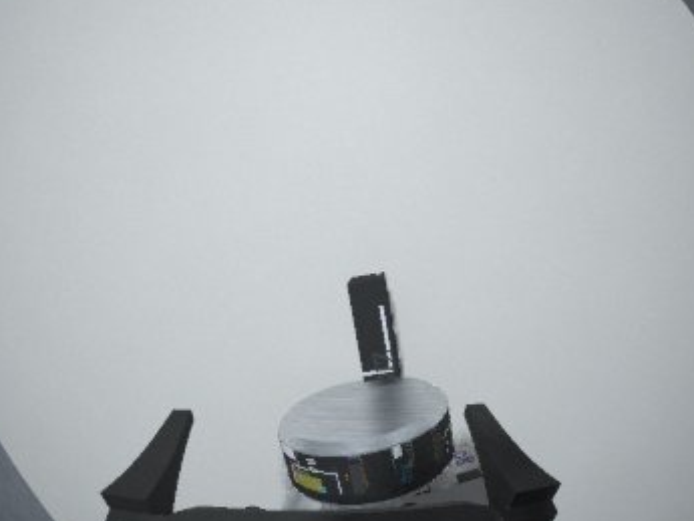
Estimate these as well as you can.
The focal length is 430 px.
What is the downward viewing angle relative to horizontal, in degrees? 84°
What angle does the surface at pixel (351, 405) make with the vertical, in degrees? 0°
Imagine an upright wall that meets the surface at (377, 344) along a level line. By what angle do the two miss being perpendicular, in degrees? 0°
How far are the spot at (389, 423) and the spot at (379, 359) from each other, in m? 0.041 meters
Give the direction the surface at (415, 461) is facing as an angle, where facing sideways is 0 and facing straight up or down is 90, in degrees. 58°
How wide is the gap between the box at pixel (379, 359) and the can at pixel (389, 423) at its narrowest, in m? 0.008 meters
